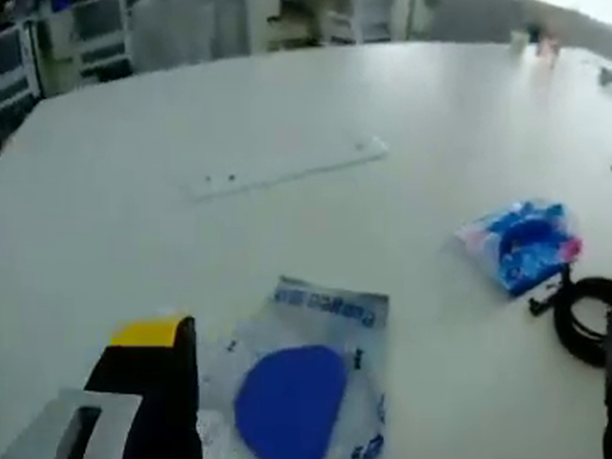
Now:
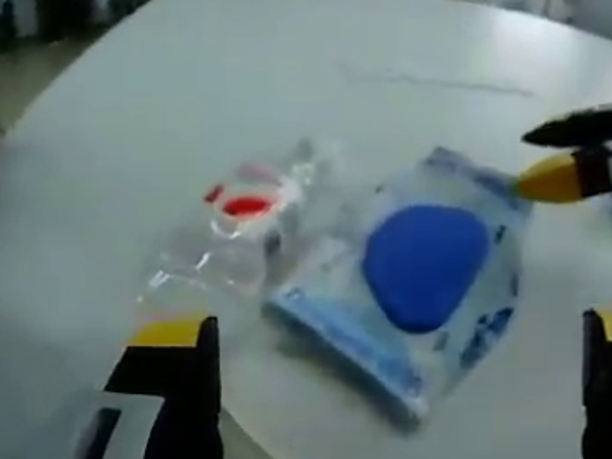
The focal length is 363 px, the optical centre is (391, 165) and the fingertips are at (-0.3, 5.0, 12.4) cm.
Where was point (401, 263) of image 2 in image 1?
[270, 417]
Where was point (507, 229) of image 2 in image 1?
[364, 352]
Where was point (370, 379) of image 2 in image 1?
out of view
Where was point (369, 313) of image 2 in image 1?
out of view
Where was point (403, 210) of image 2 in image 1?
[260, 362]
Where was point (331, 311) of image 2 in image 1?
out of view
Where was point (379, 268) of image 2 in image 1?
[251, 428]
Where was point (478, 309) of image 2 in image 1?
[350, 443]
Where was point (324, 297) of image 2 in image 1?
out of view
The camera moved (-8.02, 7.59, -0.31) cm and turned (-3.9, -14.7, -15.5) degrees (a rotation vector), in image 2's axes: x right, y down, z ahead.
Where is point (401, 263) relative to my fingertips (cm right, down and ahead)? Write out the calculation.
Match in image 1: (270, 417)
Lens distortion: too large to triangulate
Estimated depth: about 22.9 cm
Right of the camera: about 0.6 cm
Down from the camera: about 6.4 cm
From the fingertips = (right, down, depth) - fingertips = (0.6, 6.4, 22.9) - (-0.3, 5.0, 12.4) = (0.9, 1.4, 10.5) cm
Would the fingertips close on that exact spot? no
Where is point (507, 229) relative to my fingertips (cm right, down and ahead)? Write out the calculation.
Match in image 1: (364, 352)
Lens distortion: too large to triangulate
Estimated depth: about 27.3 cm
Right of the camera: about 9.1 cm
Down from the camera: about 5.1 cm
From the fingertips = (right, down, depth) - fingertips = (9.1, 5.1, 27.3) - (-0.3, 5.0, 12.4) = (9.4, 0.1, 14.9) cm
Would the fingertips close on that exact spot? no
